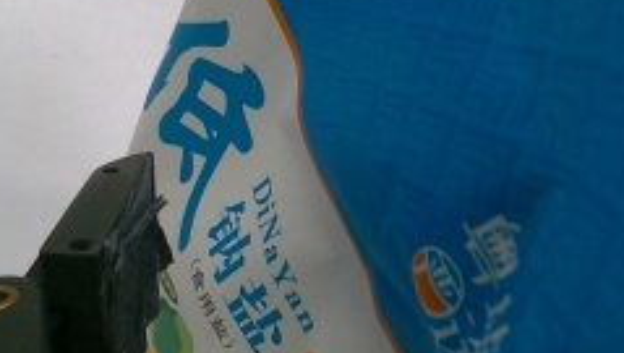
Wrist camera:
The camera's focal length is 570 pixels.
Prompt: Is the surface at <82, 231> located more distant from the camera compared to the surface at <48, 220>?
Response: No.

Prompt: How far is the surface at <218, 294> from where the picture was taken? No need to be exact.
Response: Approximately 4 inches.

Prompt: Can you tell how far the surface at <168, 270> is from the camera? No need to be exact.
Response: That's 5 inches.

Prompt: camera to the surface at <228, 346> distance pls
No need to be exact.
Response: I'd estimate 5 inches.

